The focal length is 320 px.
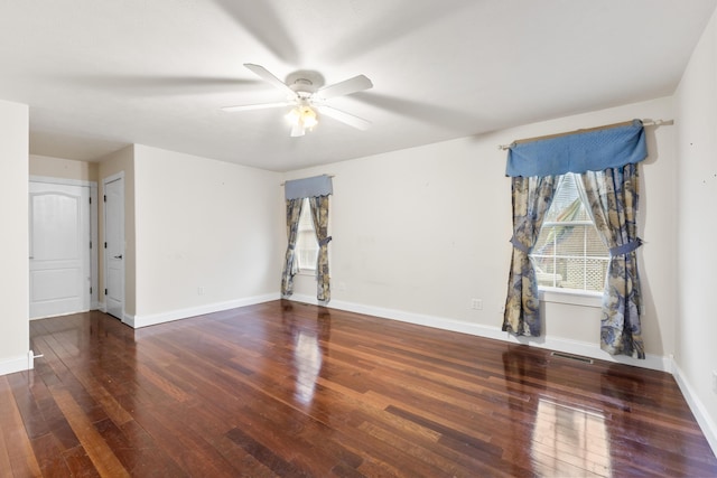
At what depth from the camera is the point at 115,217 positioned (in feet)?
16.0

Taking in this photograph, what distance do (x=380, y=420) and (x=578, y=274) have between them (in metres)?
2.62

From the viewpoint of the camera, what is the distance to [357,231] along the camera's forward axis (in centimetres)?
517

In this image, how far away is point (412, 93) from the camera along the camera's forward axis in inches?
110

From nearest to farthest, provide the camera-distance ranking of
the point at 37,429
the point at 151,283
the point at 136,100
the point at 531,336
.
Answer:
the point at 37,429 → the point at 136,100 → the point at 531,336 → the point at 151,283

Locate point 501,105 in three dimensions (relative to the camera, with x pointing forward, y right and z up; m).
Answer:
(3.06, 1.39, 1.29)

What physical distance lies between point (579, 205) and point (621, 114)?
926 mm

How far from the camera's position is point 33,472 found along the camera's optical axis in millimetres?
1686

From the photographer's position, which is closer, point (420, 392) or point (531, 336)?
point (420, 392)

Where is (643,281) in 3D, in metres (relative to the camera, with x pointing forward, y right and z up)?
(2.99, 2.70, -0.40)

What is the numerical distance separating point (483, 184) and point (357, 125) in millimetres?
1904

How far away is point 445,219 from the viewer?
4234mm

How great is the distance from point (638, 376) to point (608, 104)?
253cm

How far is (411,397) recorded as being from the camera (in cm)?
245

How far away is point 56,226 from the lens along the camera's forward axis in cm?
498

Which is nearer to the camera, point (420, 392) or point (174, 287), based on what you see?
point (420, 392)

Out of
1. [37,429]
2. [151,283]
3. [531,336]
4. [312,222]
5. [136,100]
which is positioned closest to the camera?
[37,429]

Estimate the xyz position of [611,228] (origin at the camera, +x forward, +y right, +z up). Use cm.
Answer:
(307, 246, 10)

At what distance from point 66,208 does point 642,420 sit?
7457 millimetres

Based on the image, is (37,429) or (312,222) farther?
(312,222)

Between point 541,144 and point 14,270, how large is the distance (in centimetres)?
546

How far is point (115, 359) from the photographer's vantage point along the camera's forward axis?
126 inches

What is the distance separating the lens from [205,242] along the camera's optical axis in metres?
5.14
